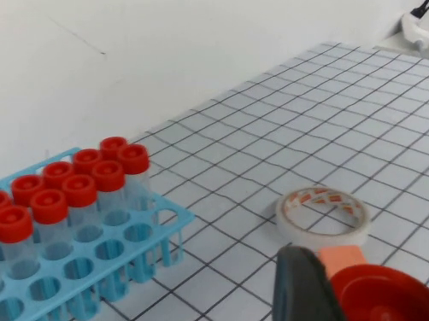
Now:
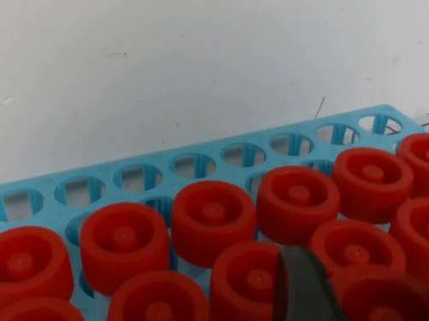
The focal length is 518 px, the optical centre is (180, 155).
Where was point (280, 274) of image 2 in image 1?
on the gripper
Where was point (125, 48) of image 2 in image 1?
out of view
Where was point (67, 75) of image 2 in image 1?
out of view
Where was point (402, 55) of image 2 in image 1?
[87, 114]
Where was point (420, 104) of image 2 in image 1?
hidden
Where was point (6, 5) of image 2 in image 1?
out of view
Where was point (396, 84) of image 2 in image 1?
[91, 130]
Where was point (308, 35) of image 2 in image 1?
[18, 117]
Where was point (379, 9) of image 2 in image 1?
[59, 93]
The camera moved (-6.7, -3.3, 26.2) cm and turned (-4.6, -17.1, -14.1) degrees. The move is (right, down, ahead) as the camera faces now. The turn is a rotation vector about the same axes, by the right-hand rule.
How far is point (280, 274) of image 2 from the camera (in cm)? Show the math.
Match in image 1: it moves with the camera, so can't triangulate
Depth ≈ 10.6 cm
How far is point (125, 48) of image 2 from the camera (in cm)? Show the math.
Match in image 1: out of view, so can't triangulate
Depth ≈ 30.2 cm
